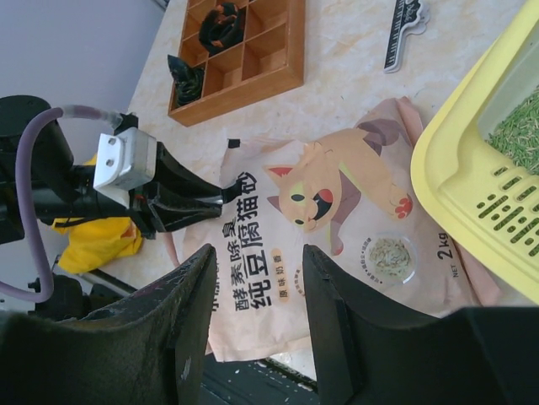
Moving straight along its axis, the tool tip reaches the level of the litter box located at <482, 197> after 3.3 inches.
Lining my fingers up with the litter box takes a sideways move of 6.6 inches to the right.
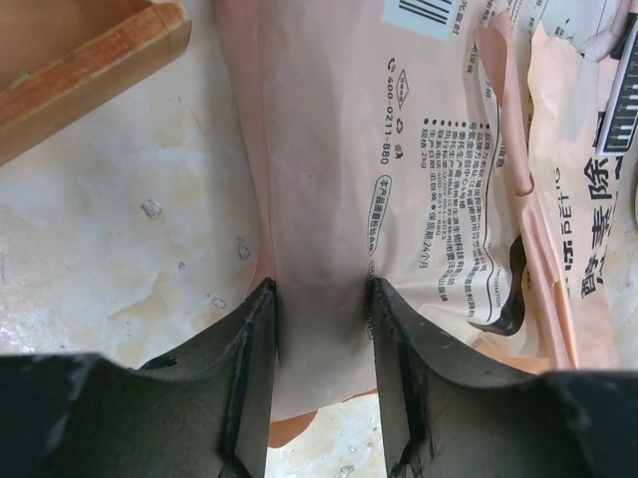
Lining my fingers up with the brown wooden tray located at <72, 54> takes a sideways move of 2.2 inches to the left.
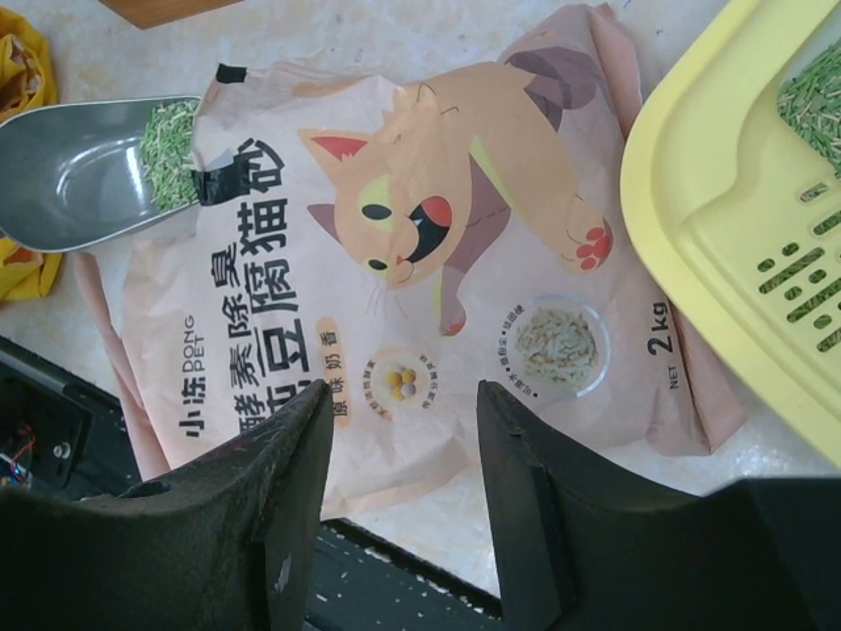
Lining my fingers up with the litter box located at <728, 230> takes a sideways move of 4.6 inches to the right.
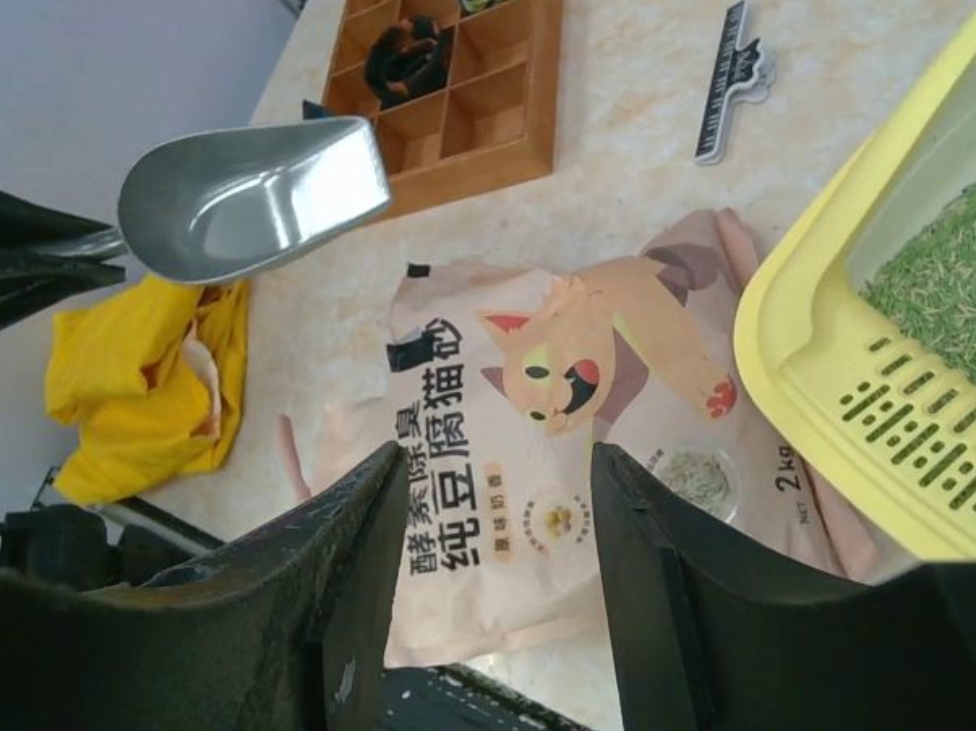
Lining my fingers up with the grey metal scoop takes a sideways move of 6.4 inches to the left.
